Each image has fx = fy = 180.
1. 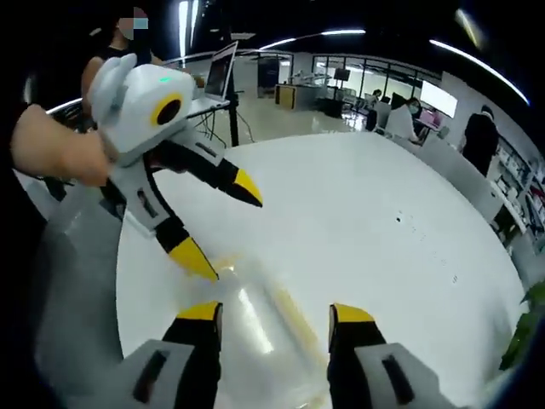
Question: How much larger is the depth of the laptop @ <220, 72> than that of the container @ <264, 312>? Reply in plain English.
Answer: It's 28.3 cm farther away.

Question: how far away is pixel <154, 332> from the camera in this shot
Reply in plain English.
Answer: 17.4 cm, roughly.

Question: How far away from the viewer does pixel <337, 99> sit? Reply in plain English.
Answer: Looks like 401.5 cm.

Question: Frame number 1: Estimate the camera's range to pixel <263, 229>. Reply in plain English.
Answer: Roughly 31.9 cm.

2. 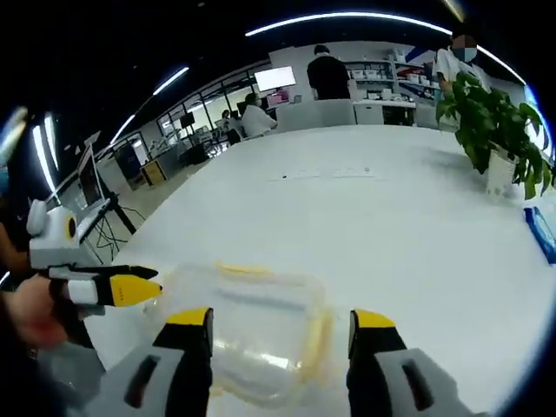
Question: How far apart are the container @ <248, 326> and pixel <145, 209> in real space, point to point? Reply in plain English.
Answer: About 387.1 cm apart.

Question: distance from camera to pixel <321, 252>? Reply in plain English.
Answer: Depth: 25.3 cm.

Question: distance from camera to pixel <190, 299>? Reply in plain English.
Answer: 23.9 cm.

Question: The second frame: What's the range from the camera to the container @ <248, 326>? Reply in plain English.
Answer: Maybe 19.1 cm.

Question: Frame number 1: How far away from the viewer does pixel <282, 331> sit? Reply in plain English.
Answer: Depth: 19.8 cm.

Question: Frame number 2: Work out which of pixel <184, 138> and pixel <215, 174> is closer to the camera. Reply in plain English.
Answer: That's pixel <215, 174>.

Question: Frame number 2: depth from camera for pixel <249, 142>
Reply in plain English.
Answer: The camera is 99.2 cm from pixel <249, 142>.

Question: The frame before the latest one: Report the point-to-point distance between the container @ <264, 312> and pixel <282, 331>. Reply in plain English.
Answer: About 3.6 cm apart.

